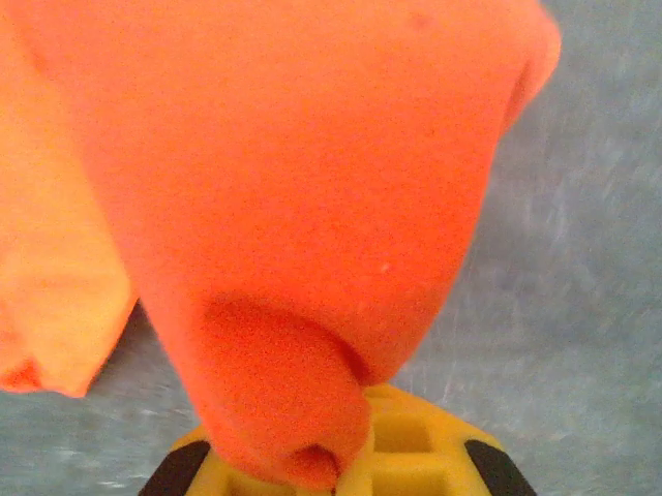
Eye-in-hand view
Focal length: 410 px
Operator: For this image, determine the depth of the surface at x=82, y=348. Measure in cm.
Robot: The camera is 17.1 cm from the surface at x=82, y=348.
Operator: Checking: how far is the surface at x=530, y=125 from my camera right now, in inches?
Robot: Somewhere near 8.6 in.
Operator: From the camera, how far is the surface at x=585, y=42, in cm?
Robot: About 23.7 cm from the camera.
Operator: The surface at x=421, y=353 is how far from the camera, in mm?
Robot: Maybe 181 mm.
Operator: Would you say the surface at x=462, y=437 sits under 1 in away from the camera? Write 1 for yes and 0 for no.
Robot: 0
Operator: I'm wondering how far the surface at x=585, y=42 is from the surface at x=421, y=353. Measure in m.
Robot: Somewhere around 0.208 m.
